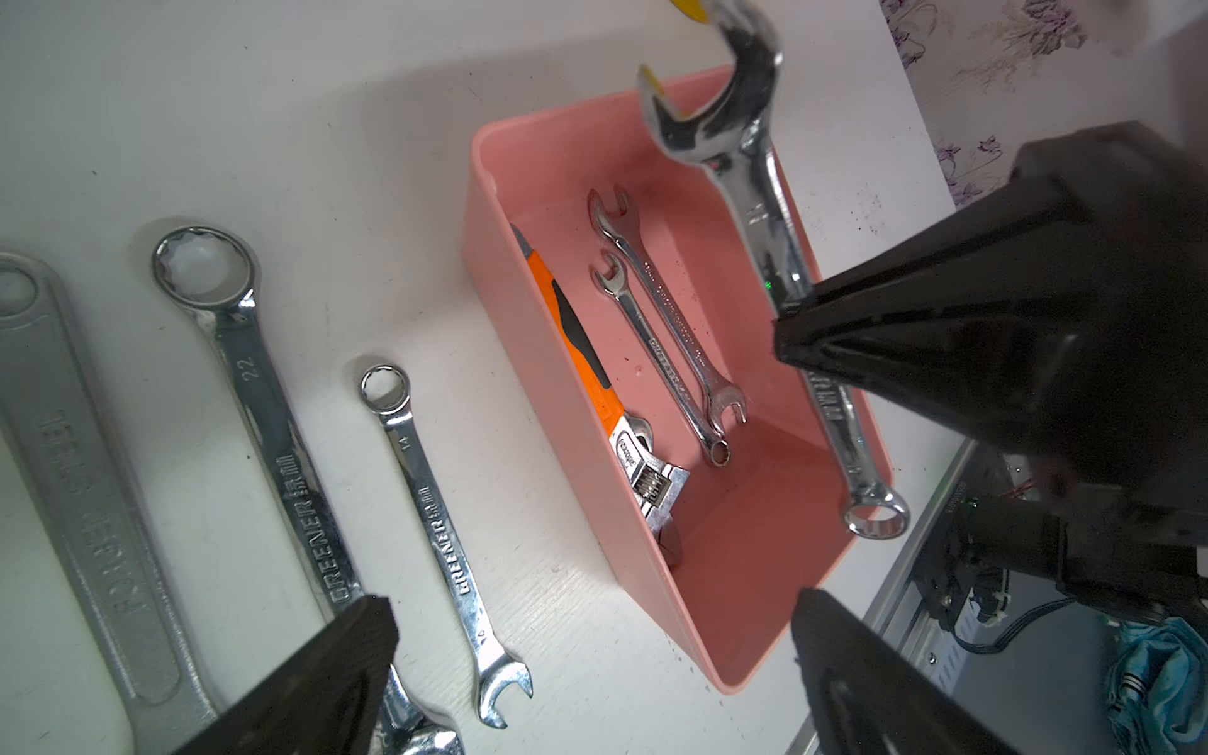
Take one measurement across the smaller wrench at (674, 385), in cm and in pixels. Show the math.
Physical span ≈ 14.1 cm
Edge pixels: (609, 273), (721, 466)
Apparent span = √((721 - 609)² + (466 - 273)²) = 223 px
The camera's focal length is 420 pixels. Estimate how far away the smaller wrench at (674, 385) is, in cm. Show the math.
Distance from the camera = focal length · physical span / apparent span = 420 · 14.1 / 223 = 26.6 cm
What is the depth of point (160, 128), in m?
0.172
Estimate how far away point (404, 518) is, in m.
0.199
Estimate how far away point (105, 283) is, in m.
0.160
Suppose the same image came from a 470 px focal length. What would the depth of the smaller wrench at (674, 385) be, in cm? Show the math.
Distance from the camera = focal length · physical span / apparent span = 470 · 14.1 / 223 = 29.7 cm
